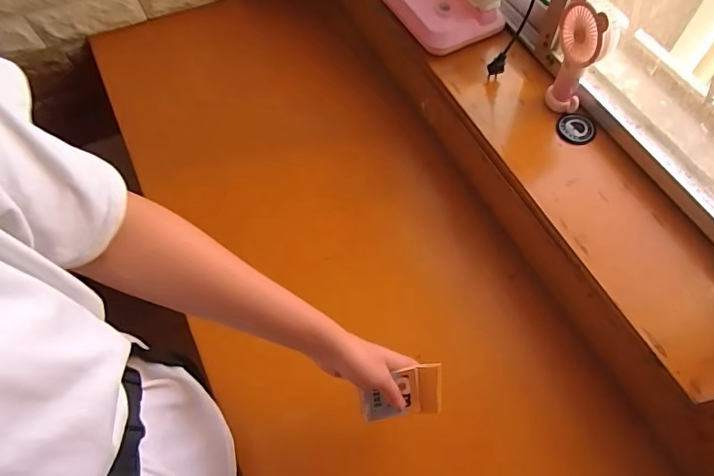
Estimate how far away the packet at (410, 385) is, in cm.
51.3
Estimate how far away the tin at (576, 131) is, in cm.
70.2
